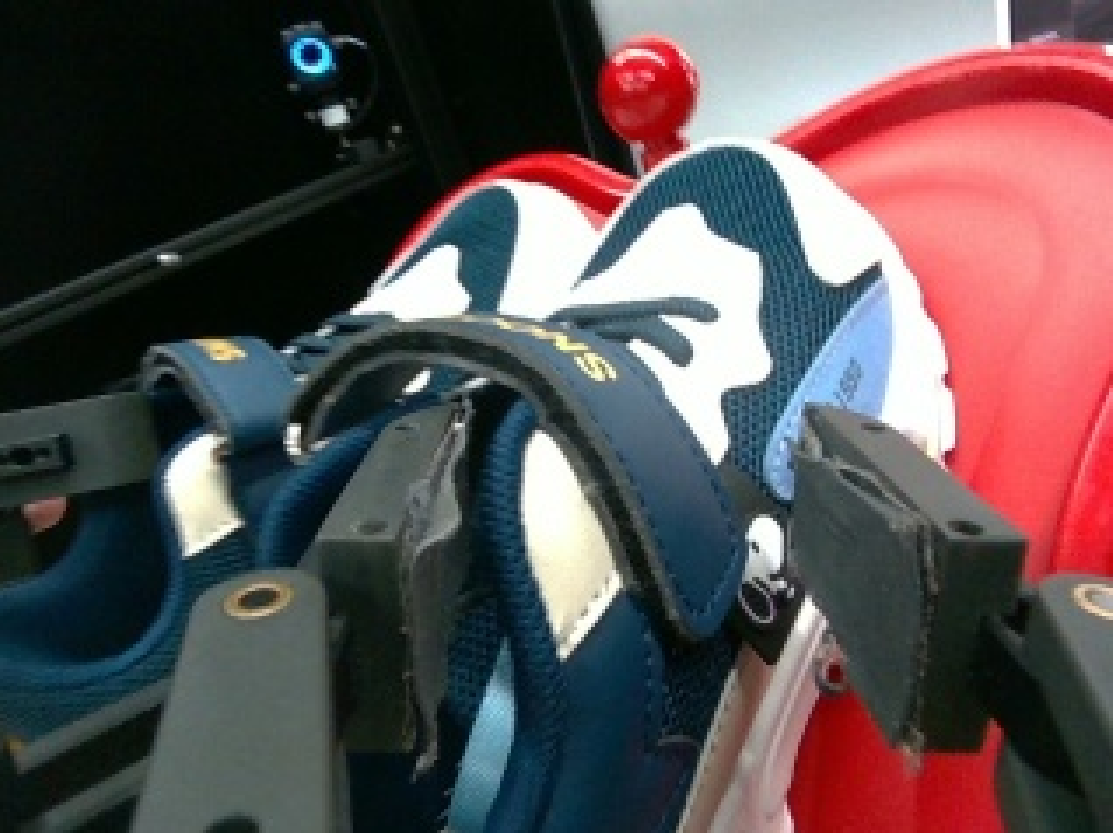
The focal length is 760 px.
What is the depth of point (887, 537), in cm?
7.6
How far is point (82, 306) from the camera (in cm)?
102.5
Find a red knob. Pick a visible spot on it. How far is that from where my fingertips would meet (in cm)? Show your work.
Where the fingertips would meet: pixel (626, 464), depth ≈ 11.2 cm
Red knob: pixel (649, 85), depth ≈ 23.8 cm
Ahead = object depth − fingertip depth = 23.8 − 11.2 = 12.6 cm
Right of the fingertips ≈ 1.7 cm
Down from the fingertips ≈ -11.1 cm
Total distance = √(ahead² + right² + down²) = √(12.6² + 1.7² + (-11.1)²) = 16.9 cm
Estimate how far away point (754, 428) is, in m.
0.136
